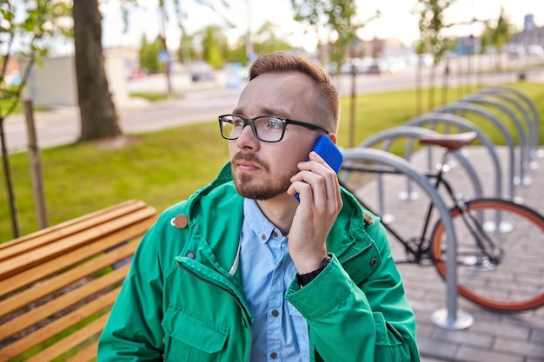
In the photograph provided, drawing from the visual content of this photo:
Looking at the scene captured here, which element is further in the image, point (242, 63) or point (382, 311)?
point (242, 63)

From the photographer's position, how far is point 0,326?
7.06 feet

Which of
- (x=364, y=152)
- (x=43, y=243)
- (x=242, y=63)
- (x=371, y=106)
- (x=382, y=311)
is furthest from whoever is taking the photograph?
(x=242, y=63)

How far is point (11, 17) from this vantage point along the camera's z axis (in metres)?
3.72

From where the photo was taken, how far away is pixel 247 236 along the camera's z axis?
6.57 feet

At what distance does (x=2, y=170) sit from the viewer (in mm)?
9227

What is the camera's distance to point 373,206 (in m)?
7.39

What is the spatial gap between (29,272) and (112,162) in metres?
7.52

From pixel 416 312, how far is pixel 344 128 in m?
11.4

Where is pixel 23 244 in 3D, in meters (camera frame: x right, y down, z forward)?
(-1.11, 0.28, 2.47)

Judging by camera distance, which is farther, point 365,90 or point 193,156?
point 365,90

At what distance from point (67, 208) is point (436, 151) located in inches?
282

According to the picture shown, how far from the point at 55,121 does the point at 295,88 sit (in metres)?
23.0

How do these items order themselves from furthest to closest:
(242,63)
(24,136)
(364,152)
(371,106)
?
(242,63) → (371,106) → (24,136) → (364,152)

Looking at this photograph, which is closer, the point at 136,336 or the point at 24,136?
the point at 136,336

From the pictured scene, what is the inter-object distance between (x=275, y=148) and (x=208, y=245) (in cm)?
41

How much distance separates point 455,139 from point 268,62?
252cm

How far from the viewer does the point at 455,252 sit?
12.4 feet

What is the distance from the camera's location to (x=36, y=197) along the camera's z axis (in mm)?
4414

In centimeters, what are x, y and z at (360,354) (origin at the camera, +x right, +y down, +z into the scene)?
(27, 52, 166)

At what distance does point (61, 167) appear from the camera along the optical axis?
9.18 meters

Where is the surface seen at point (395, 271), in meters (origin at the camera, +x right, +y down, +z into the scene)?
(0.46, 0.33, 2.05)

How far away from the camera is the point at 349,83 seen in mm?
41281
